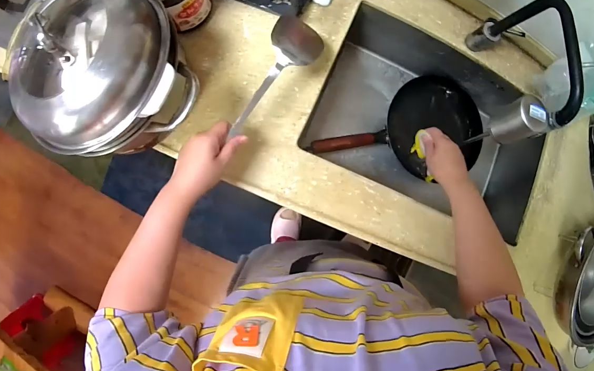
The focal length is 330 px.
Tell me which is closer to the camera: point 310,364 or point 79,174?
point 310,364

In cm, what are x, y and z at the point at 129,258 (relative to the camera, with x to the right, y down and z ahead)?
(-22.4, 9.8, 38.5)

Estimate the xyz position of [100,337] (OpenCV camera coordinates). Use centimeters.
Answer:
(-22.8, 17.7, 29.6)

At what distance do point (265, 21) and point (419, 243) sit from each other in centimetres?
54.2

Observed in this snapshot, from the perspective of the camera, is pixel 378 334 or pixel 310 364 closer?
pixel 310 364

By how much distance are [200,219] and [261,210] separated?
258 mm

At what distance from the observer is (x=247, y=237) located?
4.571 ft

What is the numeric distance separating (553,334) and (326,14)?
95.9cm

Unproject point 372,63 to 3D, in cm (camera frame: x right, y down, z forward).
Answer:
(20.7, -33.4, 82.9)

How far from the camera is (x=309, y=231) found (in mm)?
1574

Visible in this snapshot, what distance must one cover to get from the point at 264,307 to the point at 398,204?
1.306 ft

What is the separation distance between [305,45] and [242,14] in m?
0.18

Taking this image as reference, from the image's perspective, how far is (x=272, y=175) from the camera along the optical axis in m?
0.60

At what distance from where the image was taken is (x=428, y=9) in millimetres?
602

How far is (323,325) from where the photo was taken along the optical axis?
0.942ft

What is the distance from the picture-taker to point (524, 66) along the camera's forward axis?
2.013 ft

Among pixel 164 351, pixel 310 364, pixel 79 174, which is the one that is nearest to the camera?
pixel 310 364

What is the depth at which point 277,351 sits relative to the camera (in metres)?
0.25

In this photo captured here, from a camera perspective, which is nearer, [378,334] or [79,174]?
[378,334]

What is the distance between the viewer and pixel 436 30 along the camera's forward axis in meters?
0.61

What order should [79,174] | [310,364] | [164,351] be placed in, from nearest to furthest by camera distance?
[310,364]
[164,351]
[79,174]

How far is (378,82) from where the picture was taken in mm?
827

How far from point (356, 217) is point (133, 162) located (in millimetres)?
1246
